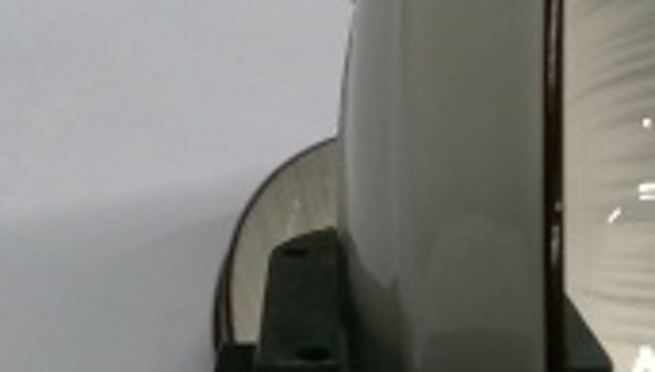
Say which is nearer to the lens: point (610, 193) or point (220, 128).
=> Point (610, 193) is nearer the lens.
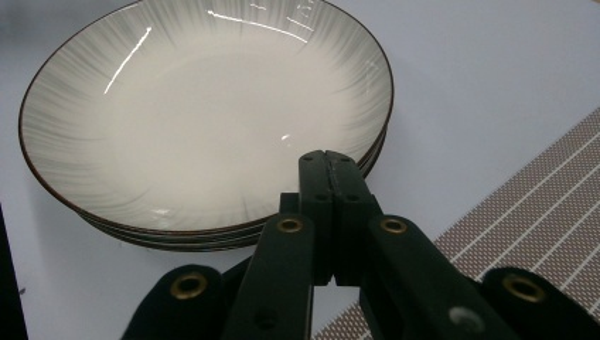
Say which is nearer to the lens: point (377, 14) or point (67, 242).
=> Point (67, 242) is nearer the lens.
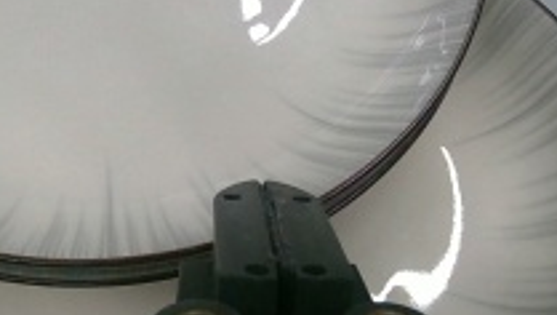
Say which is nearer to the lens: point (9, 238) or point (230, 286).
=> Point (230, 286) is nearer the lens.
